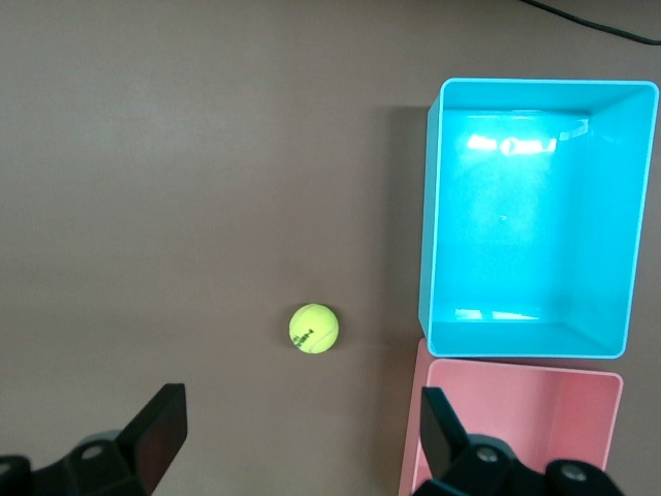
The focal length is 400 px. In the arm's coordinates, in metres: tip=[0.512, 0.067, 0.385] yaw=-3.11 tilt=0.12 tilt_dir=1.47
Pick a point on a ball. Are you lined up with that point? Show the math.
Ball: at (313, 324)
Spot straight below the gripper: (325, 231)
Gap right in the picture ≈ -0.017 m
Gap up in the picture ≈ -0.112 m
Picture right, in the arm's axes = (cos(yaw), sin(yaw)) = (cos(-3.11), sin(-3.11)) = (-1.000, -0.032)
Picture up, in the arm's axes = (-sin(yaw), cos(yaw)) = (0.032, -1.000)
Move = gap right · picture right + gap up · picture up = -0.017 · (-1.000, -0.032) + (-0.112) · (0.032, -1.000) = (0.013, 0.113) m
Goal = tip + move = (0.512, 0.067) + (0.013, 0.113) = (0.525, 0.180) m
Distance to move = √(0.013² + 0.113²) = 0.114 m
Lined up (within 0.02 m)? 0.114 ≥ 0.02, so no
